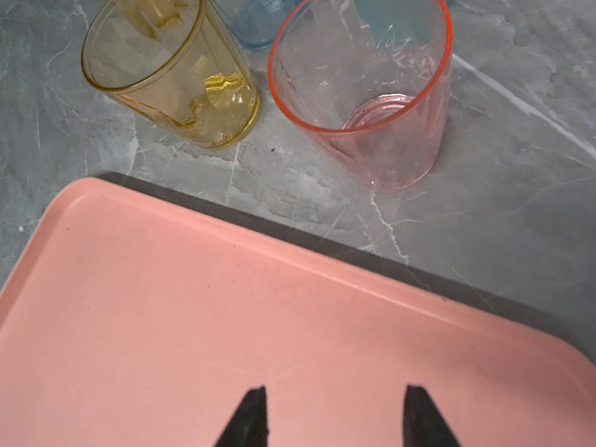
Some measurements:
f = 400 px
- Estimate the amber tumbler located at (152, 41)'s real width, not how big it looks in the image.
Options: 0.043 m | 0.117 m | 0.071 m | 0.193 m
- 0.071 m
- Give the depth of the tray located at (156, 308) relative to the camera.
Options: 0.140 m | 0.260 m | 0.075 m | 0.484 m
- 0.260 m
